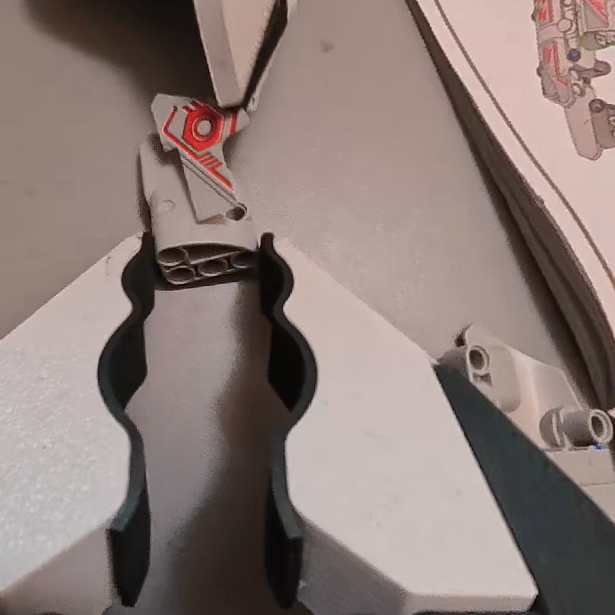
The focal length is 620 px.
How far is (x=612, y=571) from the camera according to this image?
0.237 ft

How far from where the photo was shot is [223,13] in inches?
4.93

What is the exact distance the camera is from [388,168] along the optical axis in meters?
0.170

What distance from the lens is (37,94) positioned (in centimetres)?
15.5

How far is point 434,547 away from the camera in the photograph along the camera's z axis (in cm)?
7.1

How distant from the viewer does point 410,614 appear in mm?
66

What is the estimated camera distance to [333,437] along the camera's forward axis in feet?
0.272

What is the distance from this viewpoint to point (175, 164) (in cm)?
14.9
